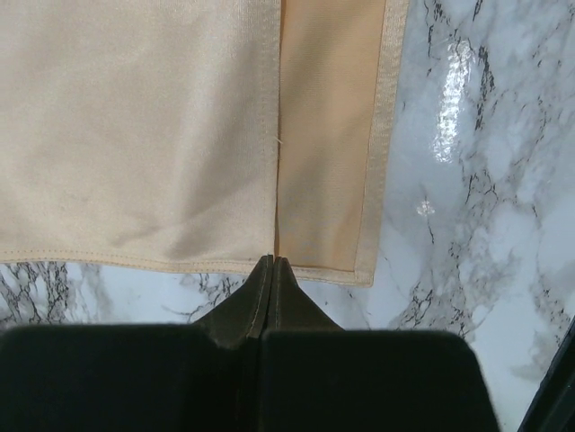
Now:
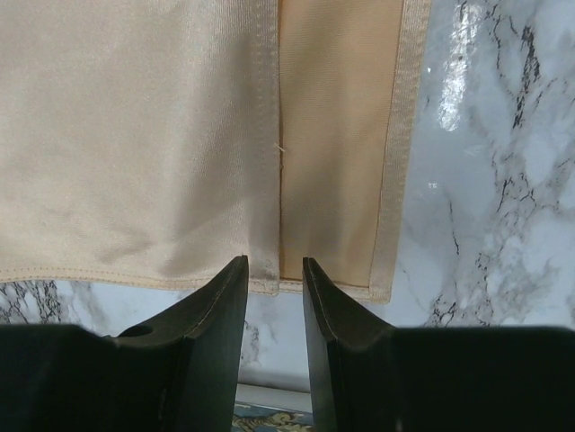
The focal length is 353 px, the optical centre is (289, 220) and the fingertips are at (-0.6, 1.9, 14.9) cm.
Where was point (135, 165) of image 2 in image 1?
[150, 154]
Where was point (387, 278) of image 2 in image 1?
[371, 263]
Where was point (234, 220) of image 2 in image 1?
[235, 206]
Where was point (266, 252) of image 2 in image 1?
[263, 237]
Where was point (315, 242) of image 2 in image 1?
[307, 228]
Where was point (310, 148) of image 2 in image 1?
[304, 143]
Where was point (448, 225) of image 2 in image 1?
[424, 216]
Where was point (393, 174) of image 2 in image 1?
[375, 167]
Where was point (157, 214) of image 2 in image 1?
[167, 200]
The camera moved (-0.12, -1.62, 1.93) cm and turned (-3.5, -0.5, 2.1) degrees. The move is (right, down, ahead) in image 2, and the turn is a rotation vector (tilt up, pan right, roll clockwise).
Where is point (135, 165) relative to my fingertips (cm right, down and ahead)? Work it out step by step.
Match in image 1: (150, 154)
Lens distortion: small
Corrected for the turn = (150, 154) rotated by (3.5, 0.5, -2.1) degrees = (149, 137)
Parallax in y = 137 - 165 = -28 px
Pixels from centre = 137 - 220 = -83 px
Depth = (focal length · move down - pixels from centre · move ahead) / parallax = (353 · (-1.62) - (-83) · 1.93) / (-28) = (-571.86 - (-160.19)) / (-28) = -411.67 / (-28) = 14.7 cm
Right of the camera = (x - centre x) · depth / focal length = (135 - 289) · 14.7 / 353 = -6.4 cm
Down from the camera = (y - centre y) · depth / focal length = (165 - 220) · 14.7 / 353 = -2.3 cm
Offset = (right, down, depth) - fingertips = (-6.4, -2.3, 14.7) - (-0.6, 1.9, 14.9) = (-5.8, -4.2, -0.2) cm
Between the fingers? no
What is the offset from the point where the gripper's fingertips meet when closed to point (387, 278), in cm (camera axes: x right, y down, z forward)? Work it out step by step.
Match in image 1: (371, 263)
Lens distortion: small
Corrected for the turn = (371, 263) rotated by (3.5, 0.5, -2.1) degrees = (375, 238)
Parallax in y = 238 - 278 = -40 px
Pixels from centre = 238 - 220 = 18 px
Depth = (focal length · move down - pixels from centre · move ahead) / parallax = (353 · (-1.62) - 18 · 1.93) / (-40) = (-571.86 - 34.74) / (-40) = -606.6 / (-40) = 15.2 cm
Right of the camera = (x - centre x) · depth / focal length = (387 - 289) · 15.2 / 353 = 4.2 cm
Down from the camera = (y - centre y) · depth / focal length = (278 - 220) · 15.2 / 353 = 2.5 cm
Offset = (right, down, depth) - fingertips = (4.2, 2.5, 15.2) - (-0.6, 1.9, 14.9) = (4.8, 0.6, 0.3) cm
Between the fingers? maybe
